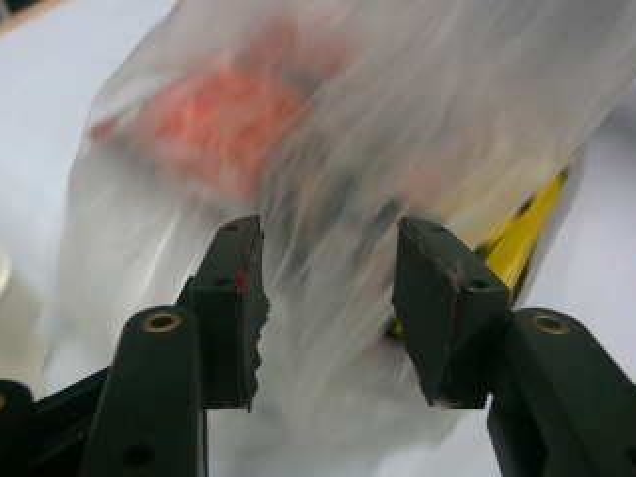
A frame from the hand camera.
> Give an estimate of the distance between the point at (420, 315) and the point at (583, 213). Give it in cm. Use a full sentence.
The vector from the point at (420, 315) to the point at (583, 213) has a length of 22.3 cm.
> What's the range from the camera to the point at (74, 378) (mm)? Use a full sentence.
The distance from the camera to the point at (74, 378) is 190 mm.
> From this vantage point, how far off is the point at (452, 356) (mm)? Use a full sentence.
In this image, the depth of the point at (452, 356) is roughly 79 mm.
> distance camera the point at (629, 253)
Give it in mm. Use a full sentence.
Measured from the camera, the point at (629, 253) is 251 mm away.
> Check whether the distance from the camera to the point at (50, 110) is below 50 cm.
Yep.
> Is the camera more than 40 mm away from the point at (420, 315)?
Yep.
